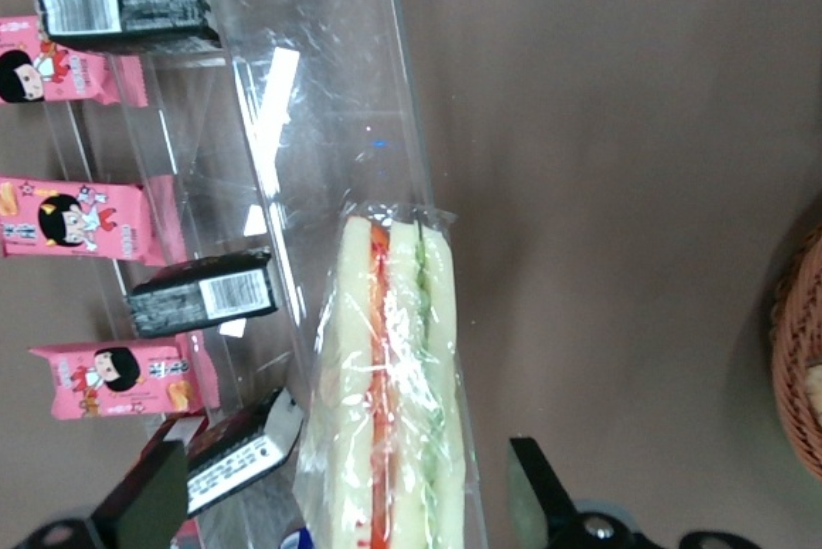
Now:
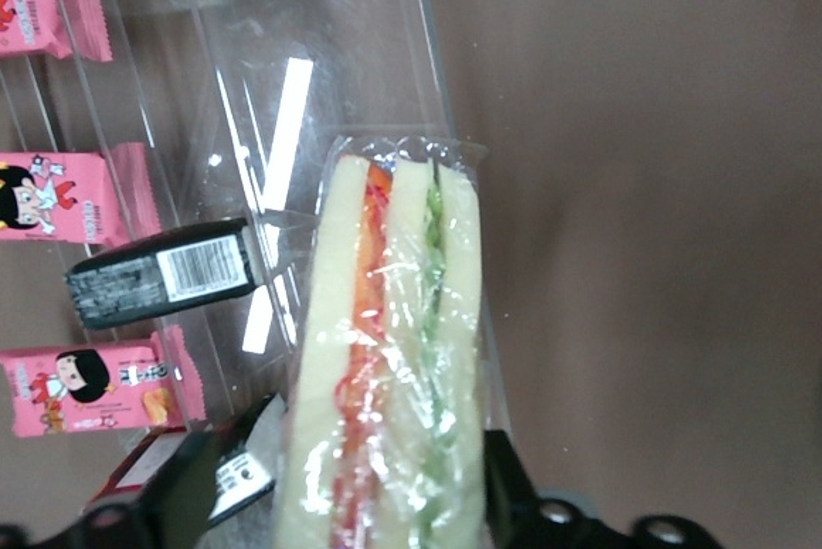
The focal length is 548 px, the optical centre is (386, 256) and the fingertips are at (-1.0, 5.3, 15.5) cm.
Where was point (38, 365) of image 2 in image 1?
[79, 359]
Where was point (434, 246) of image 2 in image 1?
[422, 288]
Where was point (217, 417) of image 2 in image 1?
[229, 405]
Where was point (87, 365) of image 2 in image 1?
[121, 360]
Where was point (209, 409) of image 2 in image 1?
[222, 398]
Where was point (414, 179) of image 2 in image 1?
[405, 238]
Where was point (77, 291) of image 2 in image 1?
[134, 309]
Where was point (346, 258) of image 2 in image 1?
[360, 300]
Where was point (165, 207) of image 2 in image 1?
[187, 228]
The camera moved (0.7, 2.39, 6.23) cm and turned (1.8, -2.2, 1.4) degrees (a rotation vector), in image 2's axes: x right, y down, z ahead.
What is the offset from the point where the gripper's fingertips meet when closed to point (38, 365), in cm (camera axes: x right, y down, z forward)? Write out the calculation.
Same point in image 1: (79, 359)
Lens distortion: small
With the camera's turn undone = (79, 359) rotated by (-1.8, 2.2, -1.4) degrees = (107, 382)
Disparity in x = 107 - 38 = 69 px
Pixels from centre = 107 - 386 = -279 px
Depth = (focal length * move right - pixels from centre * move ahead) / disparity = (548 * 0.7 - (-279) * 6.23) / 69 = (383.6 - (-1738.17)) / 69 = 2121.77 / 69 = 30.8 cm
Right of the camera ~ -19.8 cm
Down from the camera ~ 6.2 cm
From the fingertips = (right, down, depth) - fingertips = (-19.8, 6.2, 30.8) - (-1.0, 5.3, 15.5) = (-18.8, 0.9, 15.3) cm
Between the fingers? no
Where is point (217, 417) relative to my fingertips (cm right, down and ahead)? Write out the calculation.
Same point in image 1: (229, 405)
Lens distortion: small
With the camera's turn undone = (229, 405) rotated by (-1.8, 2.2, -1.4) degrees = (254, 426)
Disparity in x = 254 - 217 = 37 px
Pixels from centre = 254 - 386 = -132 px
Depth = (focal length * move right - pixels from centre * move ahead) / disparity = (548 * 0.7 - (-132) * 6.23) / 37 = (383.6 - (-822.36)) / 37 = 1205.96 / 37 = 32.6 cm
Right of the camera = (x - centre x) * depth / focal length = (217 - 386) * 32.6 / 548 = -10.1 cm
Down from the camera = (y - centre y) * depth / focal length = (417 - 256) * 32.6 / 548 = 9.6 cm
From the fingertips = (right, down, depth) - fingertips = (-10.1, 9.6, 32.6) - (-1.0, 5.3, 15.5) = (-9.1, 4.3, 17.1) cm
Between the fingers? no
